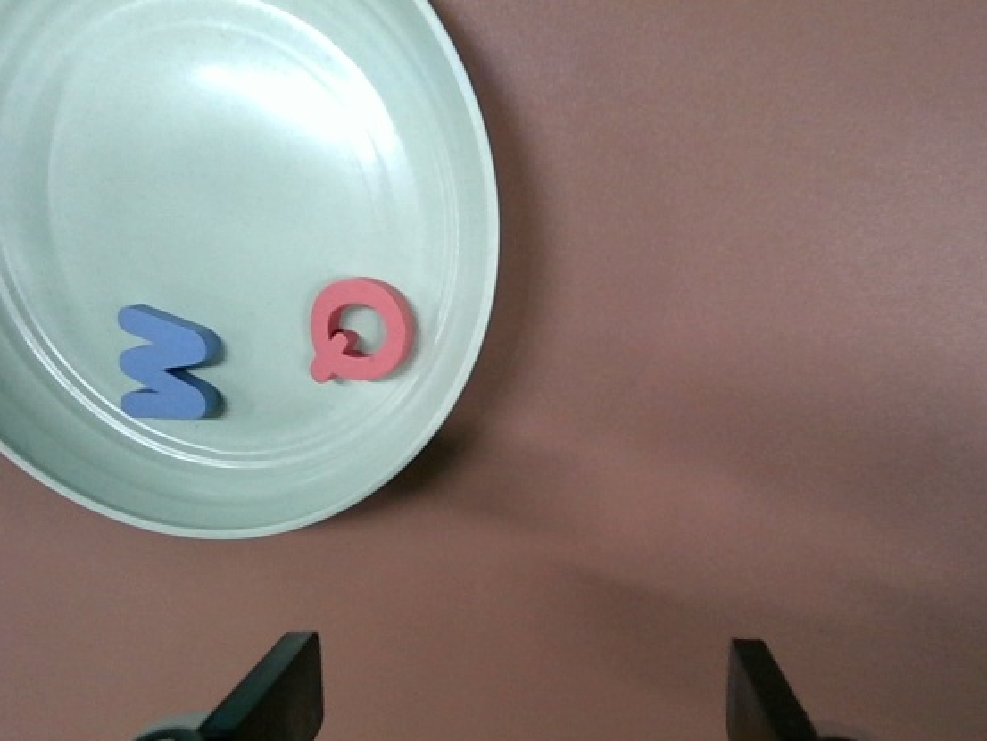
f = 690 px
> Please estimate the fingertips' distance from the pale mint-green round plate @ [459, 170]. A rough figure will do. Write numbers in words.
one hundred forty-one millimetres
